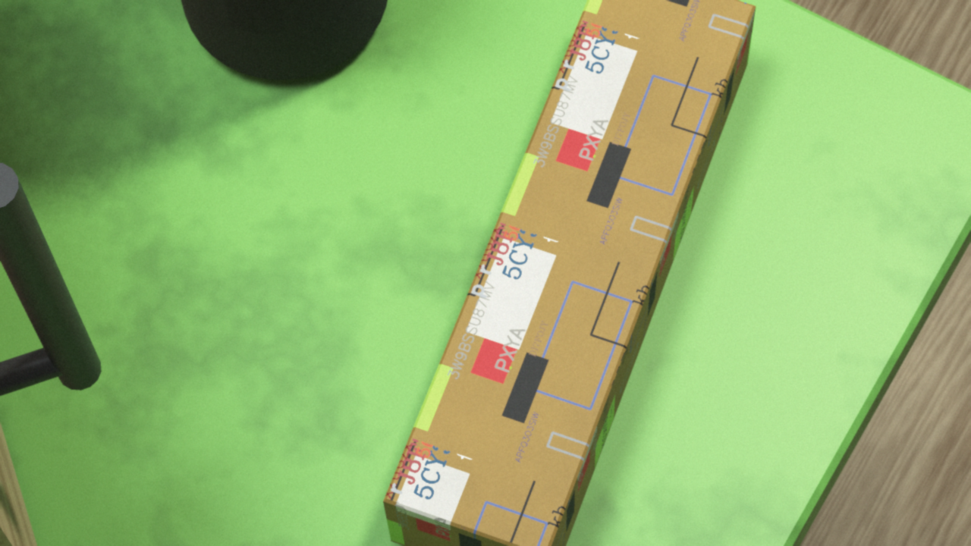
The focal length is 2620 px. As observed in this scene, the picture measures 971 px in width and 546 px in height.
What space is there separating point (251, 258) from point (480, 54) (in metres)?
0.093

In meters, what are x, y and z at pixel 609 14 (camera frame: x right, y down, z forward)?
(0.035, -0.073, 0.740)

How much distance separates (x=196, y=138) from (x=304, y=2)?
64 mm

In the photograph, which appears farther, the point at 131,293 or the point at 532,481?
the point at 131,293

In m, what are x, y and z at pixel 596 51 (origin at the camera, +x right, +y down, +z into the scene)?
(0.031, -0.062, 0.736)

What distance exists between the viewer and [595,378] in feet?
2.289

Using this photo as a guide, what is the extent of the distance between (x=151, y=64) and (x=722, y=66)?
172 millimetres

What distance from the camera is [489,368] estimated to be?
2.295ft

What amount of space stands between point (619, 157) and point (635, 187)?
0.010 m

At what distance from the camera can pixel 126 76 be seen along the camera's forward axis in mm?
778

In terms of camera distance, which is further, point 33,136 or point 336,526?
point 33,136

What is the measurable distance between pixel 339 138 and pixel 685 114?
107mm

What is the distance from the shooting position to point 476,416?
27.33 inches

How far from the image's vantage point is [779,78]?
2.534 feet

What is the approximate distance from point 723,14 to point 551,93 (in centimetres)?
5.4

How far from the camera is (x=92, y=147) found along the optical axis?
2.524 ft

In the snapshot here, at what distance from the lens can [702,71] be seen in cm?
73.2

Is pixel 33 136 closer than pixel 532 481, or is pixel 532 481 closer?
pixel 532 481

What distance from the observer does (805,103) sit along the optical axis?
0.769 meters

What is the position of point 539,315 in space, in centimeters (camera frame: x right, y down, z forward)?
(1.5, 1.1, 70.5)

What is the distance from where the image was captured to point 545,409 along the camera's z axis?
0.695 m
